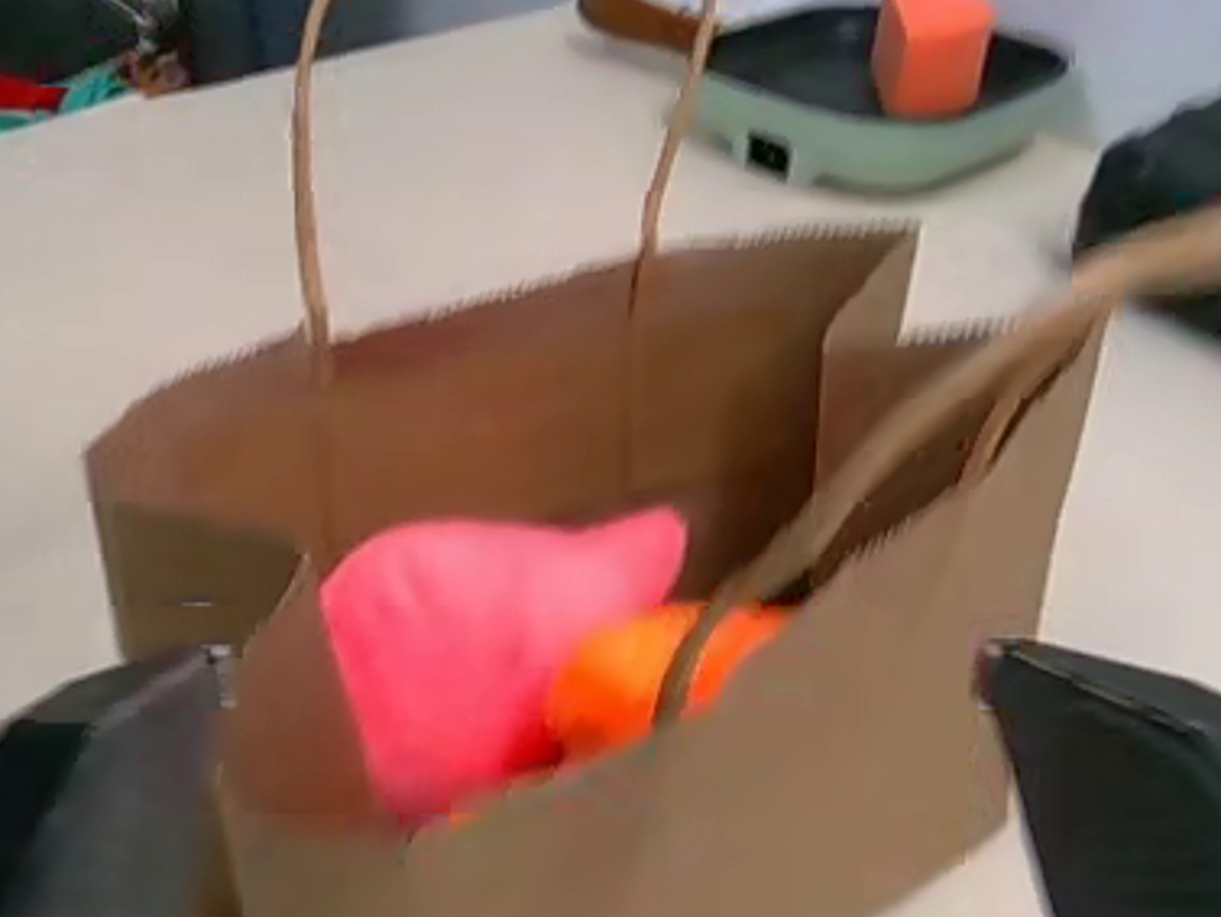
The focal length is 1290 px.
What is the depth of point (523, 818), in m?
0.213
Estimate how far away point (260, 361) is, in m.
0.270
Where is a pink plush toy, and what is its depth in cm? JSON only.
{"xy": [455, 617], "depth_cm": 27.3}
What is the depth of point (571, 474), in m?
0.322
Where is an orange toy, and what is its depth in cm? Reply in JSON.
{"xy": [937, 27], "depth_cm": 69.2}
